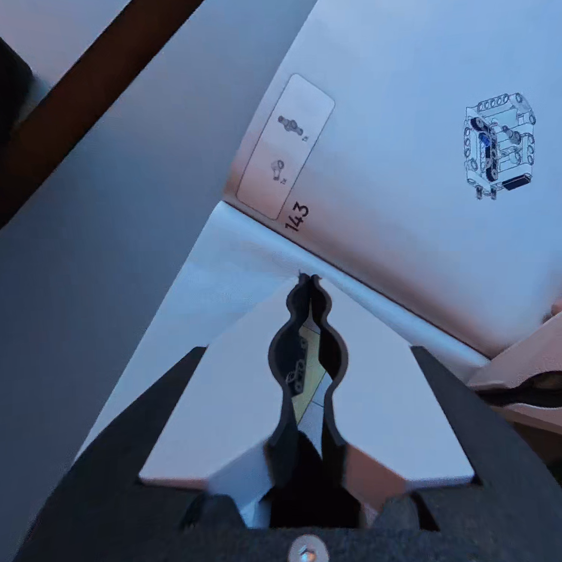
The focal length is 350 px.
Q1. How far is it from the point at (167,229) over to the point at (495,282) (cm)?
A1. ~15.1 centimetres

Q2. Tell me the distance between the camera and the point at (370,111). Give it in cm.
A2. ~15.6 centimetres

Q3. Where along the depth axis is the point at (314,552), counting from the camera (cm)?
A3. ~4.7 centimetres

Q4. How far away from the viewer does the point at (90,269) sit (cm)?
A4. ~15.8 centimetres

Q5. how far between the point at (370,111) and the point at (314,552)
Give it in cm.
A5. ~16.1 centimetres

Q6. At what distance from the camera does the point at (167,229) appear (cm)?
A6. ~16.1 centimetres

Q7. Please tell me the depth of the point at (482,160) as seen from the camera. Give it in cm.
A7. ~16.1 centimetres

